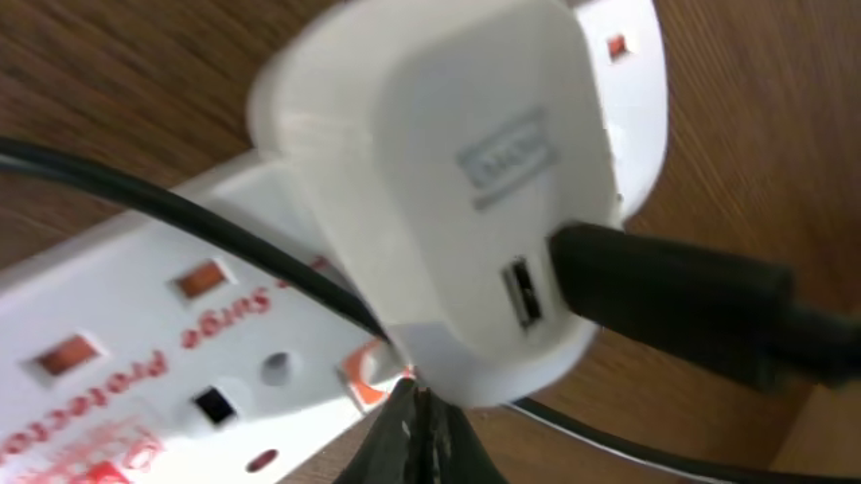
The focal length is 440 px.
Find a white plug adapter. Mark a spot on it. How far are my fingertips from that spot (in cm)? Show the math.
Where the fingertips would meet: at (425, 401), depth ≈ 9.5 cm
White plug adapter: at (425, 106), depth ≈ 5.0 cm
Ahead = object depth − fingertip depth = 5.0 − 9.5 = -4.5 cm
Right of the fingertips ≈ 0.0 cm
Down from the fingertips ≈ -5.0 cm
Straight-line distance = √(ahead² + right² + down²) = √((-4.5)² + 0.0² + (-5.0)²) = 6.7 cm
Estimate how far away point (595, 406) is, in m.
0.197
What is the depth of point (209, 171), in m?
0.095
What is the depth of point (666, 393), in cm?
22.8
